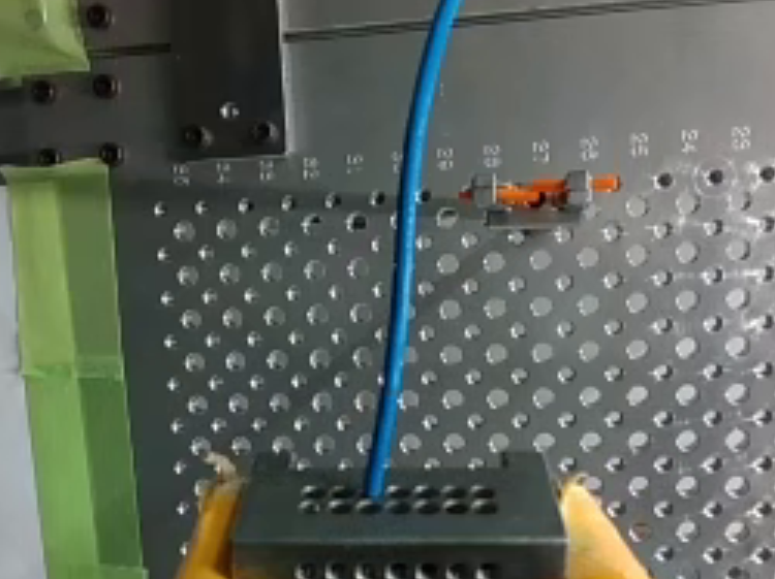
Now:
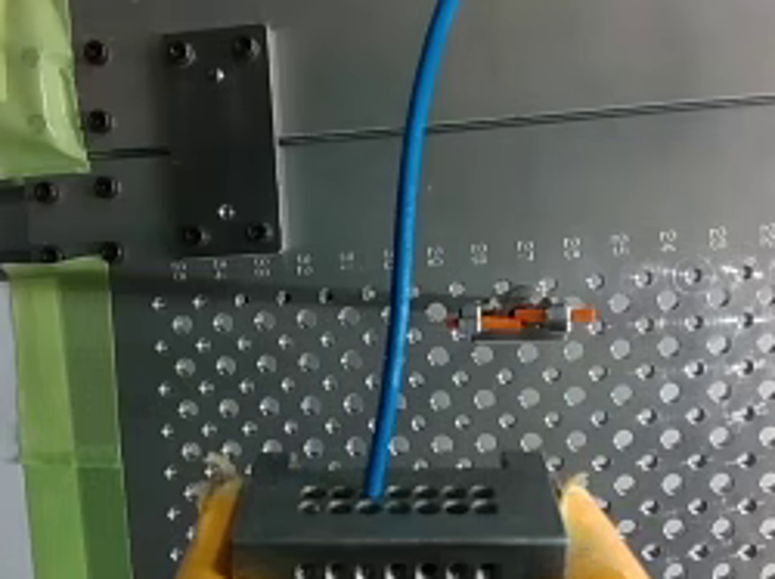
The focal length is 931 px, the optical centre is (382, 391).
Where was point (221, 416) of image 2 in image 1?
[225, 326]
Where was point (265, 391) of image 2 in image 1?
[269, 301]
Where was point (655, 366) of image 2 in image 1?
[672, 273]
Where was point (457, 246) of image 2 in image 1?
[469, 147]
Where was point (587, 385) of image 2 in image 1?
[601, 293]
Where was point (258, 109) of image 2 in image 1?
[264, 3]
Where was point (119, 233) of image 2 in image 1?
[119, 134]
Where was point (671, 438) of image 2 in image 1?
[686, 348]
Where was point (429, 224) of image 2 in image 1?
[440, 124]
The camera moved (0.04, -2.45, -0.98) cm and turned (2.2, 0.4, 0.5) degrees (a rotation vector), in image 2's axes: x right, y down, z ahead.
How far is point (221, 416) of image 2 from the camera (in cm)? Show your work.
Match in image 1: (225, 326)
Lens distortion: small
Corrected for the turn = (225, 326) rotated by (-2.2, -0.4, -0.5) degrees = (218, 363)
Shift in y = 363 − 416 = -53 px
Pixels from centre = 363 − 391 = -28 px
Depth = (focal length × move down − pixels from centre × move ahead) ÷ shift = (931 × (-2.45) − (-28) × (-0.98)) ÷ (-53) = (-2280.95 − 27.44) ÷ (-53) = -2308.39 ÷ (-53) = 43.6 cm
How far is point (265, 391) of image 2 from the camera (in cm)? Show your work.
Match in image 1: (269, 301)
Lens distortion: small
Corrected for the turn = (269, 301) rotated by (-2.2, -0.4, -0.5) degrees = (262, 338)
Shift in y = 338 − 391 = -53 px
Pixels from centre = 338 − 391 = -53 px
Depth = (focal length × move down − pixels from centre × move ahead) ÷ shift = (931 × (-2.45) − (-53) × (-0.98)) ÷ (-53) = (-2280.95 − 51.94) ÷ (-53) = -2332.89 ÷ (-53) = 44.0 cm
